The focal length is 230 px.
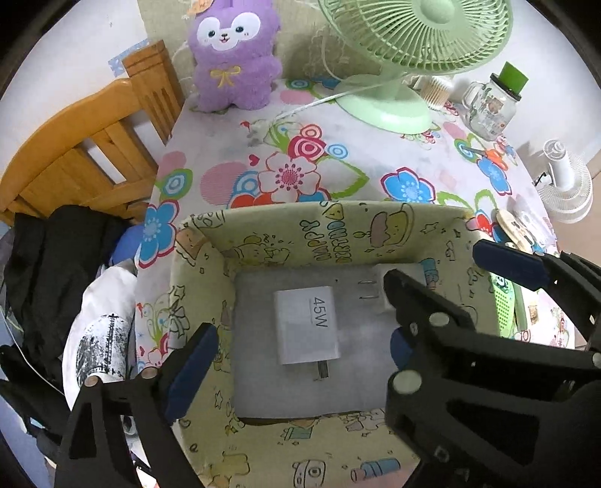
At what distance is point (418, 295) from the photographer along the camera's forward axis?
8.3 centimetres

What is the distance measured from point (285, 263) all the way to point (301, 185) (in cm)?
10.7

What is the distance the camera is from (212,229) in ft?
0.41

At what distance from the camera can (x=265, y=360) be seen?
17.8 centimetres

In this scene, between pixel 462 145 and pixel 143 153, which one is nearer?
pixel 462 145

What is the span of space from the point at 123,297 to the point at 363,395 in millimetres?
442

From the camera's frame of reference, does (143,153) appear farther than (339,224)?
Yes

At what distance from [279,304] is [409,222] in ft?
0.36

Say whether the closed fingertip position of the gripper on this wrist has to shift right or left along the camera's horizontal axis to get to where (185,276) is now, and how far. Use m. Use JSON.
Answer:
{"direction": "left", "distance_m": 0.064}

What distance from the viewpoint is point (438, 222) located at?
0.452 ft

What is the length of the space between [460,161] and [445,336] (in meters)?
0.35

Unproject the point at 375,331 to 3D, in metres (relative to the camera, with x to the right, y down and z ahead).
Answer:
(0.064, 0.060, 0.187)

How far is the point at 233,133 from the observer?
0.894ft

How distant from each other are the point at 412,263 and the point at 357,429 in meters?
0.14

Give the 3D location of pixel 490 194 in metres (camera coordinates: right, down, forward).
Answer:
(0.293, -0.105, 0.260)

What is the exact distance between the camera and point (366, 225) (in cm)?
13.8

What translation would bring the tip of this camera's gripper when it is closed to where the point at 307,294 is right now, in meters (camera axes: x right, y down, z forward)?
(0.004, -0.011, 0.042)

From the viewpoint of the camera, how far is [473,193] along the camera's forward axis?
257mm

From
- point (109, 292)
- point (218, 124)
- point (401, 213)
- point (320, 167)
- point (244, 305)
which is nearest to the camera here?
point (401, 213)

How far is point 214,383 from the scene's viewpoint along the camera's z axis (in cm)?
12.3

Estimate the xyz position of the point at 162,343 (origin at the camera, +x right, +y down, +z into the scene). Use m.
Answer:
(-0.137, 0.079, 0.185)

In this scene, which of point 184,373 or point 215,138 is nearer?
point 184,373

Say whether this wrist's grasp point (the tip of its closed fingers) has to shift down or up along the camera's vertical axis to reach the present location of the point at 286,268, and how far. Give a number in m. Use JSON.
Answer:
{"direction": "up", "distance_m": 0.029}

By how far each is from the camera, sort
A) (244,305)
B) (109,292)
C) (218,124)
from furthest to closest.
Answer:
(109,292) → (218,124) → (244,305)

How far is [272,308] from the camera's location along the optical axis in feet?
0.63

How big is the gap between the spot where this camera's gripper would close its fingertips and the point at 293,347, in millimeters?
42

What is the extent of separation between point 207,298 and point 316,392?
11.7cm
